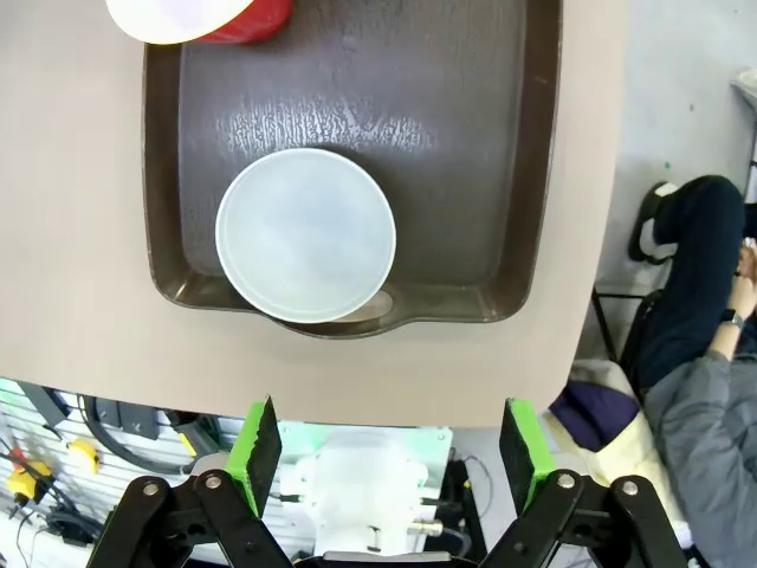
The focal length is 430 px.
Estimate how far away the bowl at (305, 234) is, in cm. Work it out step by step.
Physical size ≈ 11.5 cm
Edges: (306, 148), (306, 323)
Apparent size = 323 - 148 = 175 px
Distance from the camera = focal length × physical size / apparent size = 430 × 11.5 / 175 = 28.3 cm
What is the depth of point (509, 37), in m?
0.257
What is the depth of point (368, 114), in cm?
27.8
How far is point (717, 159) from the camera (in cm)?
115.2
